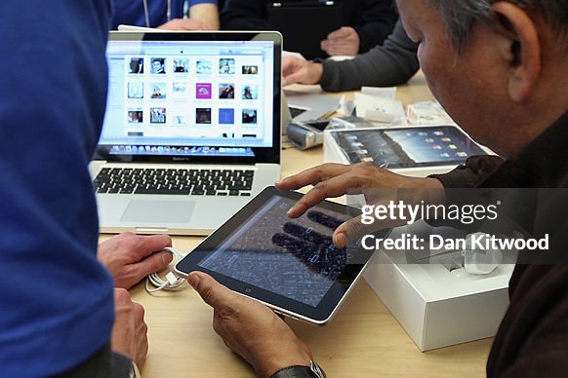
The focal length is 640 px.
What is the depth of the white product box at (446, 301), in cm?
88.8
